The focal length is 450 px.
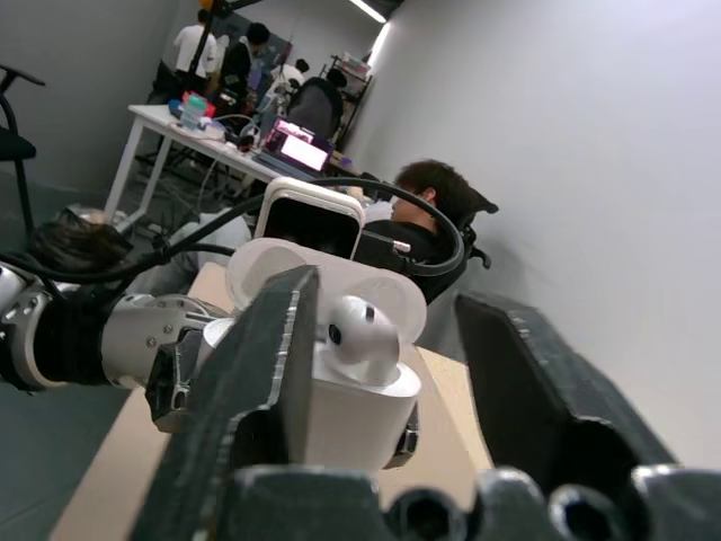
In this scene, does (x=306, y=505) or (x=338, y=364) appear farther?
(x=338, y=364)

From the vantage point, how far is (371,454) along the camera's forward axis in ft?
0.43

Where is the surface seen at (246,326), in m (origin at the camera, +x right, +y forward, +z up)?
(-0.018, 0.073, -0.009)

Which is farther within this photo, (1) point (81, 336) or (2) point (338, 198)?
(1) point (81, 336)

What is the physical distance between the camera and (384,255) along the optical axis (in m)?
0.23

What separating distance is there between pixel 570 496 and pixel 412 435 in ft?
0.36

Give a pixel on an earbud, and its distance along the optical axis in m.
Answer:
(363, 327), 0.118 m

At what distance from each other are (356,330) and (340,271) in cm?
2.7

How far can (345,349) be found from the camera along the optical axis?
0.12 meters

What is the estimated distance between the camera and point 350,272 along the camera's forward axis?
139mm

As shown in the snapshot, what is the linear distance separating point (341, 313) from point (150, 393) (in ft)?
0.28

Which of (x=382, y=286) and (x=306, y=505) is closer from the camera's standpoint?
(x=306, y=505)

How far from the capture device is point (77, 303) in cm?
28.0

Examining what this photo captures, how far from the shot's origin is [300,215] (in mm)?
205

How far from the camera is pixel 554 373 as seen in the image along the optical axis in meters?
0.07

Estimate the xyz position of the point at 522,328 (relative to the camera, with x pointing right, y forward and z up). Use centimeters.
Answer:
(2.8, 7.5, -1.0)

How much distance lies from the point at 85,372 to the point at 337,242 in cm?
19.7

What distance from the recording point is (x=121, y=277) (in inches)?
10.80
